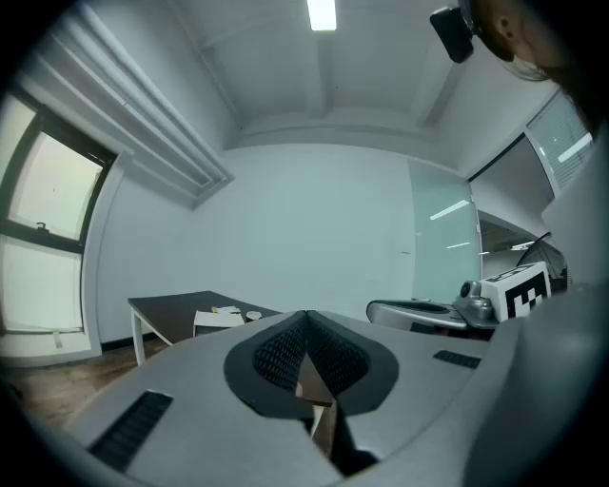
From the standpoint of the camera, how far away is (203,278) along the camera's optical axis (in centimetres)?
137.1

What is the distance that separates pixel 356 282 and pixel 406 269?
0.494 metres

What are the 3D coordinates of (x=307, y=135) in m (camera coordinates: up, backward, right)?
(1.507, -1.751, 0.029)

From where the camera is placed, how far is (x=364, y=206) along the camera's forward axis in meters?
1.296

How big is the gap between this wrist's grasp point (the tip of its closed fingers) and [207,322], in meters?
0.747

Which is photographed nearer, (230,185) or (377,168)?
(377,168)

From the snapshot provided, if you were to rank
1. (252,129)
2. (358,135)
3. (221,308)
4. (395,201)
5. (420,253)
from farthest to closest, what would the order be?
(252,129) → (358,135) → (395,201) → (420,253) → (221,308)

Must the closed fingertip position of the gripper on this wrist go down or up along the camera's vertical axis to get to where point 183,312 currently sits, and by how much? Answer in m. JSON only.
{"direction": "down", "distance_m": 0.392}

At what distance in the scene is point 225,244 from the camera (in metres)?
1.407

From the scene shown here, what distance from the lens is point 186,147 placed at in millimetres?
1020

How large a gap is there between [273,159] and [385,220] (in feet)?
4.645

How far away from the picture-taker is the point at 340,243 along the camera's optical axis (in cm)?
125.9

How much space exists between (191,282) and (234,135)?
7.495 feet

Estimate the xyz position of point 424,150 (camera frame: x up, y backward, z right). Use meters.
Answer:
(1.316, -1.496, 1.706)

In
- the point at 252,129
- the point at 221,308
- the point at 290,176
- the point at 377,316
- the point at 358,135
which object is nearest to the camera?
the point at 377,316

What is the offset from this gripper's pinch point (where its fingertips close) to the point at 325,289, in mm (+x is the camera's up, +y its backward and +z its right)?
(-354, -1084, 165)

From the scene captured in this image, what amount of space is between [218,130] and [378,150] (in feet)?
7.047

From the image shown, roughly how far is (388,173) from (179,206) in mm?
2440

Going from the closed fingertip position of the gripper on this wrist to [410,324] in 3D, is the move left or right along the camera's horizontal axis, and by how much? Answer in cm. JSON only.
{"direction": "right", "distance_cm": 9.8}

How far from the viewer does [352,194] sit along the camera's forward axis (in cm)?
133.5

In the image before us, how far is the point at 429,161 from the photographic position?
4.328ft

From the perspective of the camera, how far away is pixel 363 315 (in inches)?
43.74

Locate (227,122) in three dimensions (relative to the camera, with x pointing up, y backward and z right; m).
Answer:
(1.848, -1.660, -1.194)

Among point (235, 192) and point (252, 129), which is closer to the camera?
point (235, 192)

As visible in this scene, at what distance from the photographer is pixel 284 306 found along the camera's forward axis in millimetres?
1203

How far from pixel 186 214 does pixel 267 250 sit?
1.240 m

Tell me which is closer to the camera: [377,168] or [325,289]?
[325,289]
